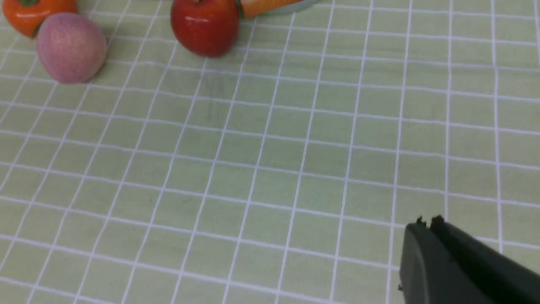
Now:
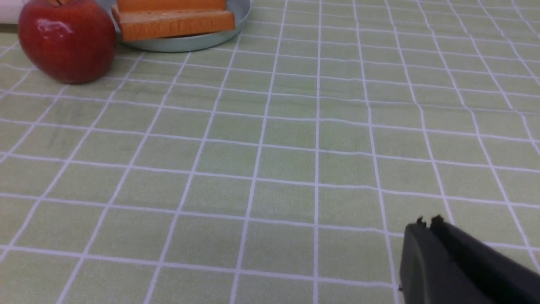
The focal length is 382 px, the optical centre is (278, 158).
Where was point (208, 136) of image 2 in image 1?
[315, 106]
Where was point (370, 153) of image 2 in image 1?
[444, 121]
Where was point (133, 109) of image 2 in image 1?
[258, 81]
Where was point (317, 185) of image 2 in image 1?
[398, 151]
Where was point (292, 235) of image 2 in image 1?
[377, 192]
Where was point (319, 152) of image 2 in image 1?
[402, 120]
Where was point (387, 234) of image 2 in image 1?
[446, 193]
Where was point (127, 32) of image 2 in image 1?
[247, 10]
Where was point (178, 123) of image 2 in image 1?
[293, 94]
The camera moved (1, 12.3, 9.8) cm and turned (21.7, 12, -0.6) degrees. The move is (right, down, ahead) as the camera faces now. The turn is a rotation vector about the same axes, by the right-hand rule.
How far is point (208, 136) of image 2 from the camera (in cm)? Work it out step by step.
Same point in image 1: (315, 106)
Lens distortion: small
With the camera's turn undone = (315, 106) rotated by (-21.7, -12, 0.6) degrees = (233, 253)
Shift in y = 253 - 136 = 117 px
Pixels from centre = 253 - 158 = 95 px
Depth = (focal length · move down - pixels from centre · move ahead) / shift = (382 · 12.3 - 95 · 9.8) / 117 = (4698.6 - 931) / 117 = 3767.6 / 117 = 32.2 cm
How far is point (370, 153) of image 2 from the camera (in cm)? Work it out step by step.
Same point in image 1: (444, 121)
Lens distortion: small
With the camera's turn undone = (444, 121) rotated by (-21.7, -12, 0.6) degrees = (359, 268)
Shift in y = 268 - 153 = 115 px
Pixels from centre = 268 - 158 = 110 px
Depth = (focal length · move down - pixels from centre · move ahead) / shift = (382 · 12.3 - 110 · 9.8) / 115 = (4698.6 - 1078) / 115 = 3620.6 / 115 = 31.5 cm
